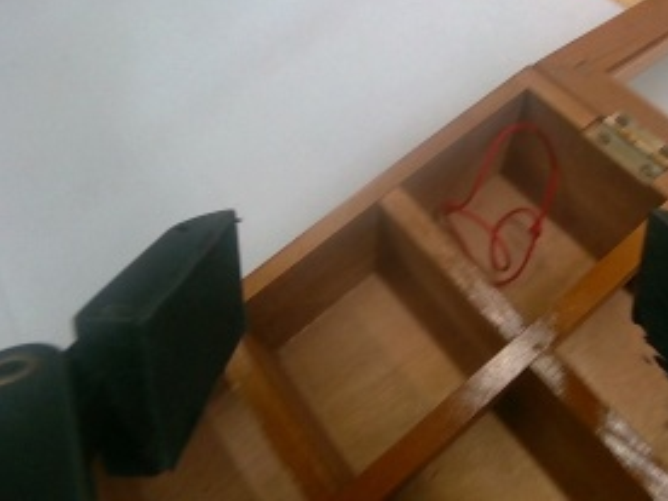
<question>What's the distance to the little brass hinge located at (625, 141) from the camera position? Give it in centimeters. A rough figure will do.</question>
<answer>Close to 16 cm.</answer>
